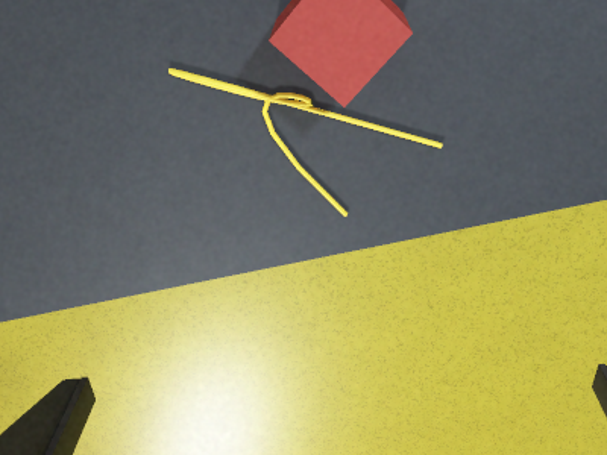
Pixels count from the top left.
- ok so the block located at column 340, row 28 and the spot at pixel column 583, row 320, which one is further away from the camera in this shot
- the spot at pixel column 583, row 320
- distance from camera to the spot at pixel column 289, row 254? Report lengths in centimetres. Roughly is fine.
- approx. 43 cm
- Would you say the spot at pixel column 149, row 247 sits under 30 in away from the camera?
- yes
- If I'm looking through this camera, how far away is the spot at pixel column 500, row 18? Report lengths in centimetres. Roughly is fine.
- approx. 34 cm
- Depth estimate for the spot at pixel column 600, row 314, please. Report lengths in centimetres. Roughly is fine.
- approx. 44 cm
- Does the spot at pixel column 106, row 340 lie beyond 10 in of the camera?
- yes
